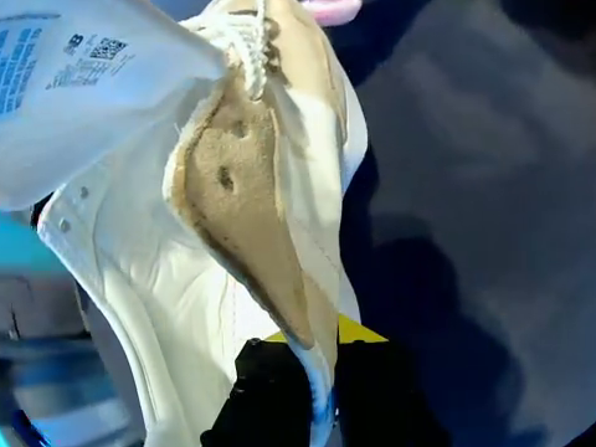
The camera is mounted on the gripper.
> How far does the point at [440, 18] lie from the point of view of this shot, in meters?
around 0.187m
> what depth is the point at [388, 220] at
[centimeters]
around 18.9cm
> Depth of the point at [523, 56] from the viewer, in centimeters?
around 15.3cm
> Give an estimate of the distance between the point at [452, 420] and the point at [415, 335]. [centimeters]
around 9.8cm
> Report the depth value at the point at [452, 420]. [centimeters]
around 14.8cm
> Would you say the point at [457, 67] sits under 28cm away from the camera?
yes
